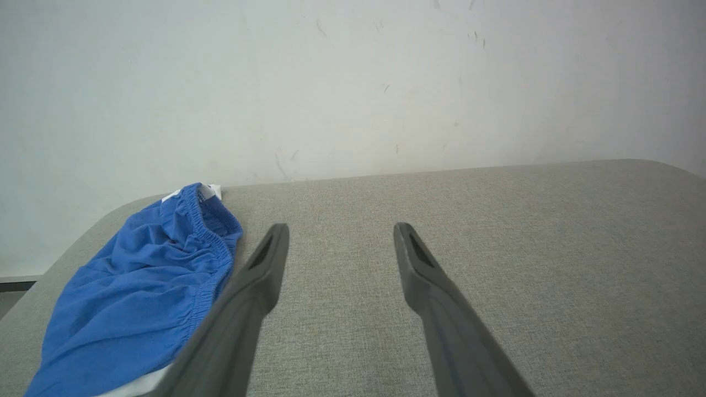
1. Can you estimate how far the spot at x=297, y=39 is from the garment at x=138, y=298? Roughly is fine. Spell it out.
forty-five centimetres
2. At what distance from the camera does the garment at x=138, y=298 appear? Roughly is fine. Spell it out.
twenty-two centimetres
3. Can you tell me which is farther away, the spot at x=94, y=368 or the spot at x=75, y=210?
the spot at x=75, y=210
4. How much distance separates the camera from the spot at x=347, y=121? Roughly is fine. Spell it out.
fifty-six centimetres
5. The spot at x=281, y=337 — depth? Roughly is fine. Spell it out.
twenty-three centimetres
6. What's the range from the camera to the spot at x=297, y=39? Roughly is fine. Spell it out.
forty-eight centimetres
